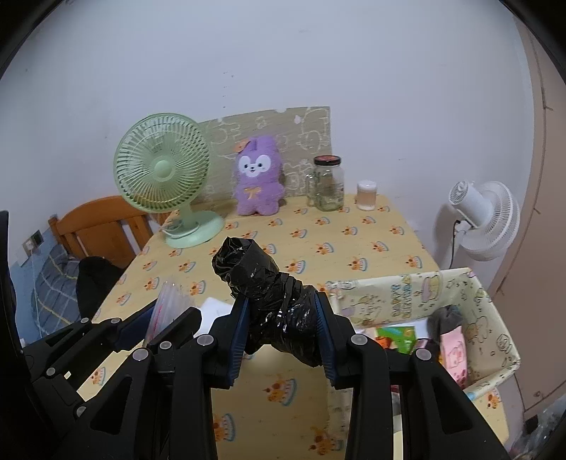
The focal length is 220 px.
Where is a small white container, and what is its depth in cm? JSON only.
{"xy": [366, 195], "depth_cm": 53.8}
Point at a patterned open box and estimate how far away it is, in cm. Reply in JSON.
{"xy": [406, 301], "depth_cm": 22.5}
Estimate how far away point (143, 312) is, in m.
0.122
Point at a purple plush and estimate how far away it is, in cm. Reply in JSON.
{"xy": [258, 176], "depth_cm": 54.9}
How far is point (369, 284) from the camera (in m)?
0.216
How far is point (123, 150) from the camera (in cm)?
31.4
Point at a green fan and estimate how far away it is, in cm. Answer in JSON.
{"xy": [163, 176], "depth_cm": 36.6}
